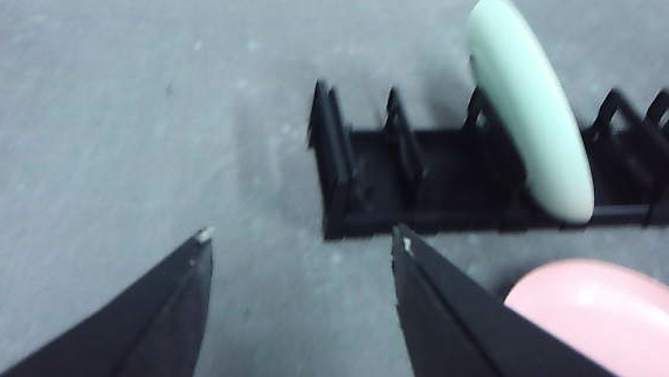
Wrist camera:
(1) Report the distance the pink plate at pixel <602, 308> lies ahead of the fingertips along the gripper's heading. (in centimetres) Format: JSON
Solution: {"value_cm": 23.1}
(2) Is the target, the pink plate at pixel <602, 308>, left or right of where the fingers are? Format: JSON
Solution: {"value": "right"}
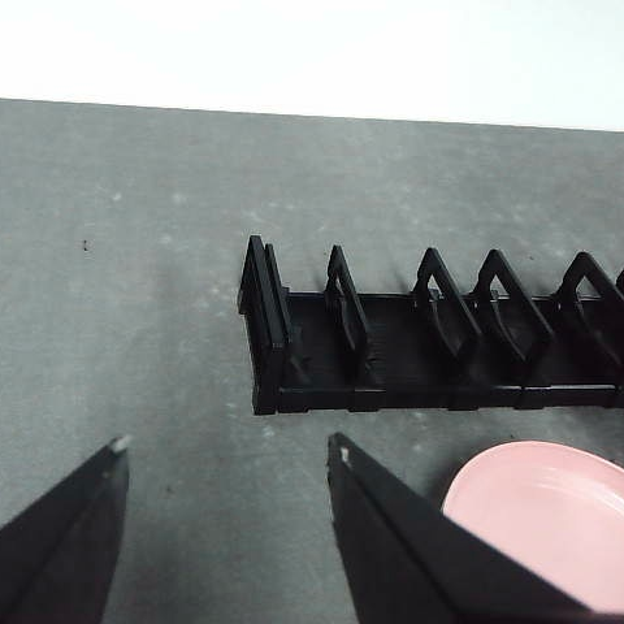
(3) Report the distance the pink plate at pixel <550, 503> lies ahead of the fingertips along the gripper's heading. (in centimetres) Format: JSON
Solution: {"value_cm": 23.7}
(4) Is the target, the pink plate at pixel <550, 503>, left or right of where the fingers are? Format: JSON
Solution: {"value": "right"}
